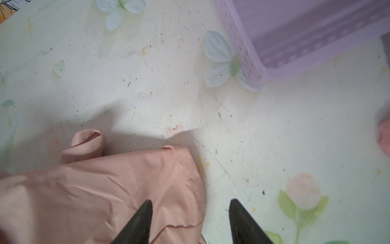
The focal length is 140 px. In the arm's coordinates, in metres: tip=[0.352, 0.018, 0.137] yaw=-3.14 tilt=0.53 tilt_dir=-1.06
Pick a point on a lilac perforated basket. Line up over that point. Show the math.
Lilac perforated basket: at (296, 42)
Going straight down, the gripper lands at: (212, 161)
Gap right in the picture: about 0.112 m
Gap up in the picture: about 0.158 m
Picture right, in the arm's axes = (cos(yaw), sin(yaw)) = (cos(-3.14), sin(-3.14)) = (-1.000, -0.002)
Picture up, in the arm's axes = (-sin(yaw), cos(yaw)) = (0.002, -1.000)
Move = gap right * picture right + gap up * picture up = 0.112 * (-1.000, -0.002) + 0.158 * (0.002, -1.000) = (-0.112, -0.158) m
Target = tip + move = (0.352, 0.018) + (-0.112, -0.158) = (0.240, -0.140) m
Length of the move = sqrt((-0.112)^2 + (-0.158)^2) = 0.194 m
Lined up to begin with (within 0.02 m)? 0.194 >= 0.02, so no
